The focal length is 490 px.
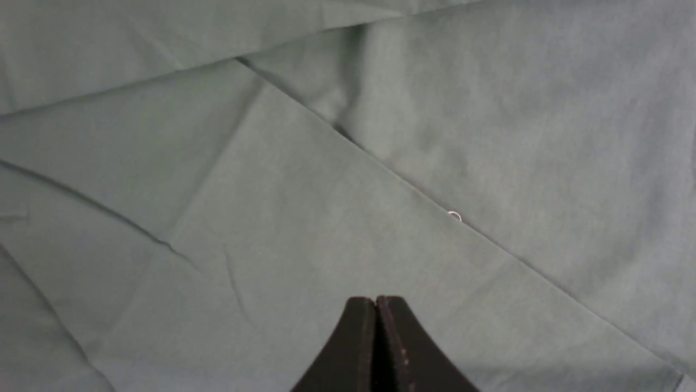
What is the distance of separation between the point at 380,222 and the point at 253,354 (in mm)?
98

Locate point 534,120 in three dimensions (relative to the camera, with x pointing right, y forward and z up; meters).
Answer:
(0.088, 0.246, 0.042)

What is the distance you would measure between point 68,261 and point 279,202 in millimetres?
122

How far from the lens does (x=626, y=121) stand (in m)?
0.24

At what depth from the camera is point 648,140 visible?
242 millimetres

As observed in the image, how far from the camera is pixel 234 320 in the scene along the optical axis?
0.863ft

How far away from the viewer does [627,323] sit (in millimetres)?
247

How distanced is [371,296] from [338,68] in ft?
0.39

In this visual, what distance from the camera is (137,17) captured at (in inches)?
10.23

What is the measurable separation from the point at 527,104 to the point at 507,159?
2.9 centimetres

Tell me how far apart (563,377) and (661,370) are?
48mm

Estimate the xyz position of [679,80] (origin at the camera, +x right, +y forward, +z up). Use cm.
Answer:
(15.6, 23.9, 6.0)

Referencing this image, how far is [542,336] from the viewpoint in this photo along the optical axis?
250mm

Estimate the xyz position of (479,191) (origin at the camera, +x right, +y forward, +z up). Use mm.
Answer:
(61, 250, 7)

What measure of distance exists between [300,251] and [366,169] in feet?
0.18

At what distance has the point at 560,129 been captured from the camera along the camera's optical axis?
0.24 m

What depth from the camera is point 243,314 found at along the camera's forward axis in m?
0.26

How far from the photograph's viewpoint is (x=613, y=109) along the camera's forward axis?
0.24 metres
